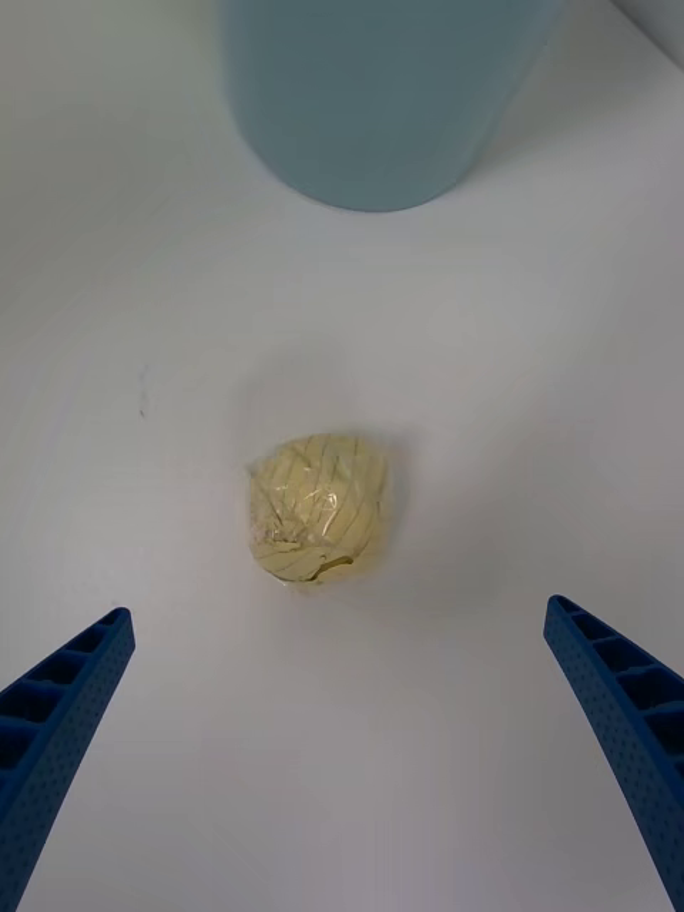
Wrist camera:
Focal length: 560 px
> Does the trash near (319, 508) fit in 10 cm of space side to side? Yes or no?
Yes
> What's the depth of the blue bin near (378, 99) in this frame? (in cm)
21.2 cm
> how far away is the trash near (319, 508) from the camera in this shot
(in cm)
22.3 cm
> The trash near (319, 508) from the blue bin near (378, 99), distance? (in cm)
15.9 cm
